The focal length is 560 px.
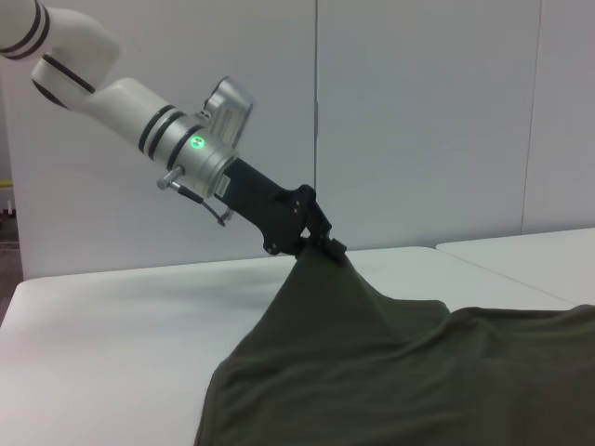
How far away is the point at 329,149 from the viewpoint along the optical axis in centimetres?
85.6

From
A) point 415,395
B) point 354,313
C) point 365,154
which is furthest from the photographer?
point 365,154

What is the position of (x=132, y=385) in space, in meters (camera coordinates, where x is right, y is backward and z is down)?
(-0.139, -0.462, 0.131)

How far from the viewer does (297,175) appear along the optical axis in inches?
33.37

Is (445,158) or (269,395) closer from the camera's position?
(269,395)

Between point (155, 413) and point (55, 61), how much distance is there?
0.346 metres

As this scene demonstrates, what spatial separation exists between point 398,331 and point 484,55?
56.2 cm

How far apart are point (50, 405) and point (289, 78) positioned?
0.543m

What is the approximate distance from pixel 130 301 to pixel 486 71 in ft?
2.153

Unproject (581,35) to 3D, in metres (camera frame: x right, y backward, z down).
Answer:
(0.472, -0.965, -0.320)

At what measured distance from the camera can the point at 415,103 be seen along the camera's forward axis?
88.8 cm

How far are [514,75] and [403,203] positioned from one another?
283mm

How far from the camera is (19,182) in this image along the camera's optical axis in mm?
717

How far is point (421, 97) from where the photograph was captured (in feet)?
2.919

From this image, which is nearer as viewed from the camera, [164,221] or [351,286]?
[351,286]

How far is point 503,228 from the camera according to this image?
1.002 meters

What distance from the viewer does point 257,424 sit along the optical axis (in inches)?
15.00

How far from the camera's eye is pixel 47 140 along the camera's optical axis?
2.358 ft

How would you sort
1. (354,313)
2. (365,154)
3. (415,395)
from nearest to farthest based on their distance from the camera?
1. (415,395)
2. (354,313)
3. (365,154)

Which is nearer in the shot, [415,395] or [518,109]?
[415,395]

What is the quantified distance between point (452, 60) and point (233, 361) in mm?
637

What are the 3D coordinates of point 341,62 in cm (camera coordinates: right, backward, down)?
(5.7, -83.2, -23.8)

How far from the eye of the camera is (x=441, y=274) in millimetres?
766
